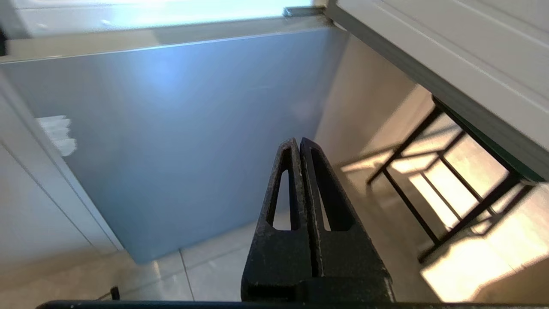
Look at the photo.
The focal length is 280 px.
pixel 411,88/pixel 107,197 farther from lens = pixel 411,88
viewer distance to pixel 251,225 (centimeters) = 108.8
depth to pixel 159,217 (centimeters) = 78.6
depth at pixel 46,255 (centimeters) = 81.0
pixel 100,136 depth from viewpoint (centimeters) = 51.2
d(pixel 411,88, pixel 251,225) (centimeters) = 81.0
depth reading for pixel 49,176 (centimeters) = 62.2
